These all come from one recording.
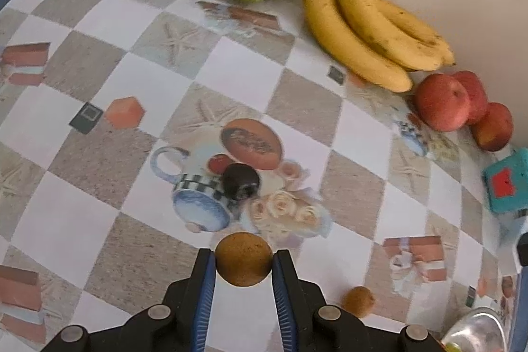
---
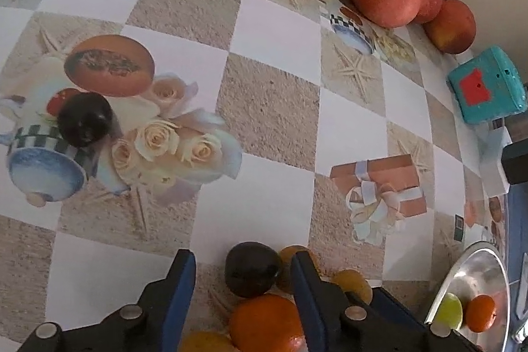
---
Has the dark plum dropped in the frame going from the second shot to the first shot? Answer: No
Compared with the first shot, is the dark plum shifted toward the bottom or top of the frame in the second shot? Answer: Bottom
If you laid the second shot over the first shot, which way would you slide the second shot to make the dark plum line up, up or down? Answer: Up
